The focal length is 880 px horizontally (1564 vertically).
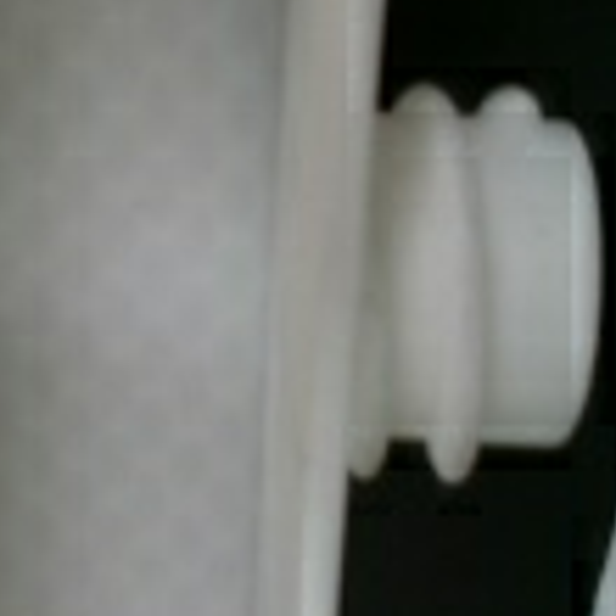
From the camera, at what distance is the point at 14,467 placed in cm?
12.7

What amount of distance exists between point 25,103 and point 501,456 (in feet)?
0.251

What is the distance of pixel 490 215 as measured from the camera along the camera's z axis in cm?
9.3

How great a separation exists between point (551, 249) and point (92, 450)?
6.8cm

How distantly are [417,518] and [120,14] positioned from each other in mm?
62

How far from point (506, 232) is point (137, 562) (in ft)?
0.217

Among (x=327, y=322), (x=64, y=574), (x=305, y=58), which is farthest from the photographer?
(x=64, y=574)

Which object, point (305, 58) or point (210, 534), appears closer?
point (305, 58)

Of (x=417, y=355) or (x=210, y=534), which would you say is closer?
(x=417, y=355)

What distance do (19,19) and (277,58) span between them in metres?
0.035

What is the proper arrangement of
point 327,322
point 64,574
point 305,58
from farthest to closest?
point 64,574 → point 305,58 → point 327,322

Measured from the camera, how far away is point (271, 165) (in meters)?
0.124

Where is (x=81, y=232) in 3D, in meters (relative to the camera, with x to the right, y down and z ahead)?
(-0.032, -0.006, 0.122)

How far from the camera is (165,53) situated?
0.119 m

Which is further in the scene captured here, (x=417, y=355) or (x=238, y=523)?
(x=238, y=523)

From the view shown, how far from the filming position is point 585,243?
94mm

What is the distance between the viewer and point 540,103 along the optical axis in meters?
0.129

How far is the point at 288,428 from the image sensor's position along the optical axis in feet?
0.347

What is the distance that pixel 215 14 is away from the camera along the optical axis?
0.119 meters

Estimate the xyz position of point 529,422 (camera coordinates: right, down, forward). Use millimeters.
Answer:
(23, 7, 97)

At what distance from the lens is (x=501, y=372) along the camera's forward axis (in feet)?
0.307

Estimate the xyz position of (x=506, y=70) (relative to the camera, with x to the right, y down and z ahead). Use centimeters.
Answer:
(2.8, -1.9, 12.7)

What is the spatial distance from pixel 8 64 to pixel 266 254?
0.126ft
